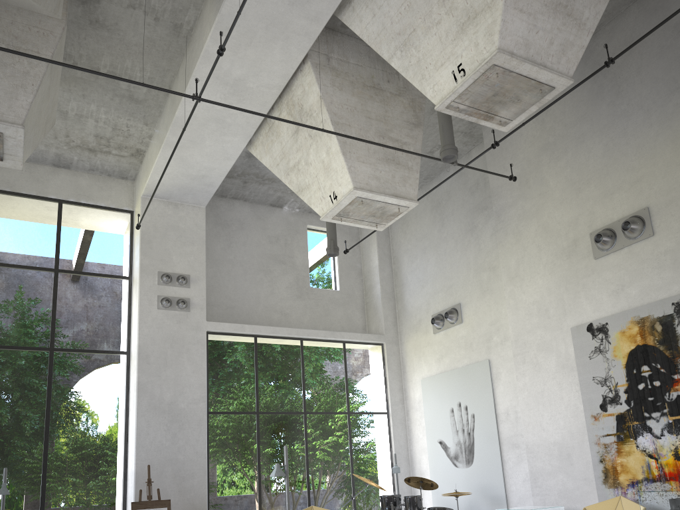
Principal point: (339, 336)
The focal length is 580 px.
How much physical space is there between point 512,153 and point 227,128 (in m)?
5.38

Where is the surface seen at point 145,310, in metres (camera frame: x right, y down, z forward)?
(-4.00, -0.53, 12.00)

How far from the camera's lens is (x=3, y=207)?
81.0ft

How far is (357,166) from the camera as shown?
8.82 m

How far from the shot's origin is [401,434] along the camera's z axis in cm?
1427

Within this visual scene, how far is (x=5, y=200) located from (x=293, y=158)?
20088mm

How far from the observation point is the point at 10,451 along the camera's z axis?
850 inches

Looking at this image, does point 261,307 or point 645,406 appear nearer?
point 645,406

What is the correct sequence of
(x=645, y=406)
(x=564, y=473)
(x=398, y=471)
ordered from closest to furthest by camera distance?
(x=645, y=406) → (x=564, y=473) → (x=398, y=471)

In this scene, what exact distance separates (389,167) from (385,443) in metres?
26.9

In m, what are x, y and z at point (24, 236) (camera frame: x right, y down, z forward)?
(-30.55, -9.70, 56.55)

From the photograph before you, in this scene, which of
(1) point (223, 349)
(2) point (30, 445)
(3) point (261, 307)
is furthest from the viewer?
(1) point (223, 349)

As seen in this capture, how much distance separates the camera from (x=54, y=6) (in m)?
6.27

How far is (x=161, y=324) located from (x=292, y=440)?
65.3 ft

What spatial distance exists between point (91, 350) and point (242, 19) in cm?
723

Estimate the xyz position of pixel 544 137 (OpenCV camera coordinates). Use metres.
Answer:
(3.69, -3.59, 10.51)

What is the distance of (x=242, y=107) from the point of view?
9830mm

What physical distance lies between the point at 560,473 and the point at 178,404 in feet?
24.0

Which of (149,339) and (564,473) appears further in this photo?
(149,339)

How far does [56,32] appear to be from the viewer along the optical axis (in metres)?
7.27

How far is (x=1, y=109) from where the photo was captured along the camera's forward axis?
22.1 ft

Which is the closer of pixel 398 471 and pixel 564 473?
pixel 564 473

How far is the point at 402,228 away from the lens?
596 inches
